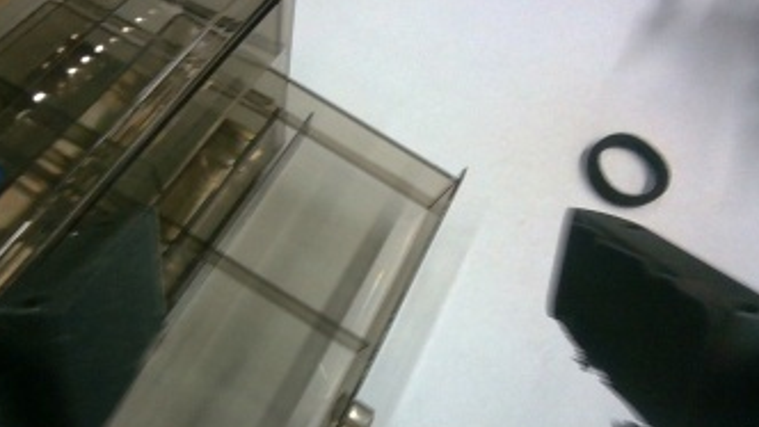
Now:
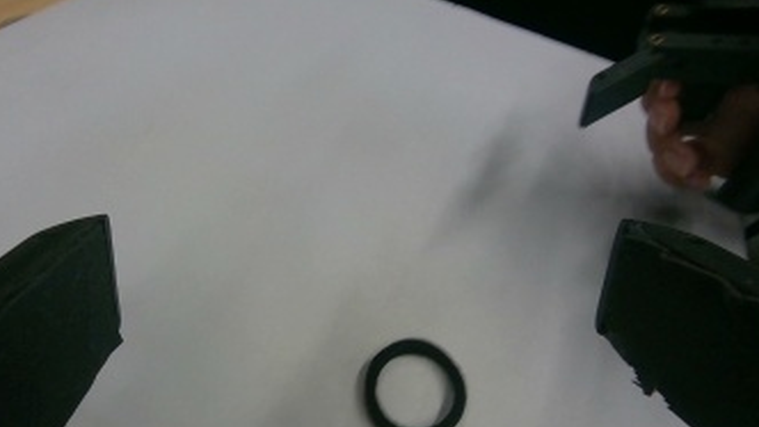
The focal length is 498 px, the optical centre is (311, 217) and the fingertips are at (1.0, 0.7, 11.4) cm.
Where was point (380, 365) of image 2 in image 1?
[597, 152]
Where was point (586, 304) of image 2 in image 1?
[755, 117]
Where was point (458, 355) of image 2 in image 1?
[659, 146]
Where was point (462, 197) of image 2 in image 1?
[644, 24]
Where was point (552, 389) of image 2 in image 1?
[730, 175]
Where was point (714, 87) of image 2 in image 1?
out of view
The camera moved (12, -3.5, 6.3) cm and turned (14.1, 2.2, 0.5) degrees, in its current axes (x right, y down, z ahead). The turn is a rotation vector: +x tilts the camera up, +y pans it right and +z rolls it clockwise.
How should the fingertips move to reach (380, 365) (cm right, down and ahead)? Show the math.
In image 1: (597, 152)
Lens distortion: small
With the camera's turn undone = (597, 152) rotated by (-14.1, -2.2, -0.5) degrees = (571, 273)
Parallax in x = 571 − 380 = 191 px
Pixels from centre = 571 − 311 = 260 px
Depth = (focal length × move right − pixels from centre × move ahead) / parallax = (498 × 12 − 260 × 6.3) / 191 = (5976 − 1638) / 191 = 4338 / 191 = 22.7 cm
Right of the camera = (x − centre x) × depth / focal length = (380 − 311) × 22.7 / 498 = 3.1 cm
Down from the camera = (y − centre y) × depth / focal length = (365 − 217) × 22.7 / 498 = 6.7 cm
From the fingertips = (right, down, depth) − fingertips = (3.1, 6.7, 22.7) − (1.0, 0.7, 11.4) = (2.1, 6.0, 11.3) cm
Between the fingers? no
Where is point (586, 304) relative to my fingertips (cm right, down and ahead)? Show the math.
In image 1: (755, 117)
Lens distortion: small
With the camera's turn undone = (755, 117) rotated by (-14.1, -2.2, -0.5) degrees = (714, 239)
Parallax in x = 714 − 586 = 128 px
Pixels from centre = 714 − 311 = 403 px
Depth = (focal length × move right − pixels from centre × move ahead) / parallax = (498 × 12 − 403 × 6.3) / 128 = (5976 − 2538.9) / 128 = 3437.1 / 128 = 26.9 cm
Right of the camera ≈ 15.0 cm
Down from the camera ≈ 4.8 cm
From the fingertips = (right, down, depth) − fingertips = (15.0, 4.8, 26.9) − (1.0, 0.7, 11.4) = (14.0, 4.1, 15.5) cm
Between the fingers? no
